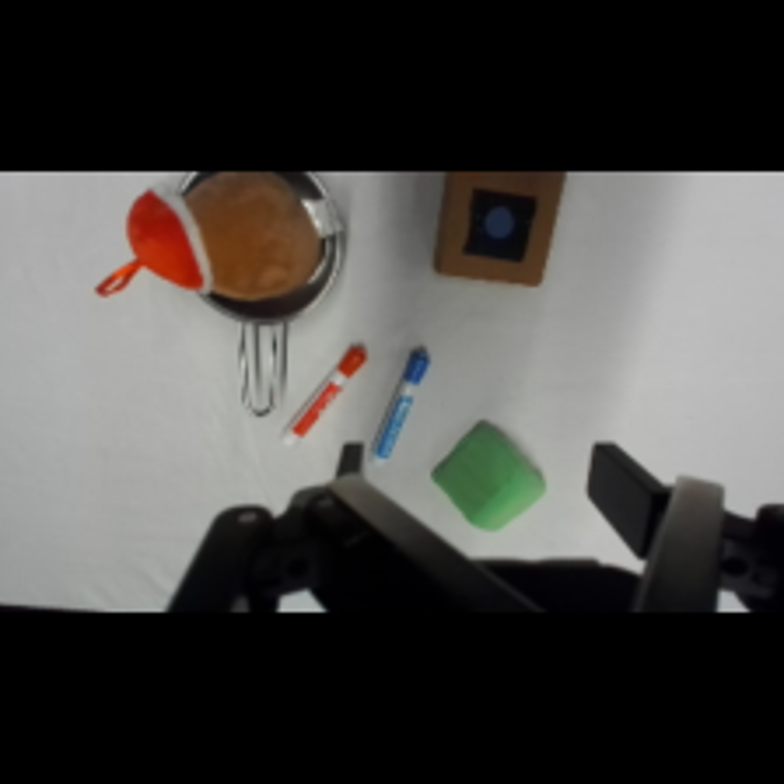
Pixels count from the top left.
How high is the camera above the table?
about 401 mm
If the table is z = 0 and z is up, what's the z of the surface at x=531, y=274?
about 38 mm
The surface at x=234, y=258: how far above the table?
about 86 mm
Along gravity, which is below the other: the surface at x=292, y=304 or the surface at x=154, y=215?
the surface at x=292, y=304
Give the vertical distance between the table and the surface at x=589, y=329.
about 0 mm
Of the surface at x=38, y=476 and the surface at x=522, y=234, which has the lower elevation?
the surface at x=38, y=476
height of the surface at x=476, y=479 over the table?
about 38 mm
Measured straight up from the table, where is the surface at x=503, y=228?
about 39 mm
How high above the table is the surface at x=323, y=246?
about 38 mm
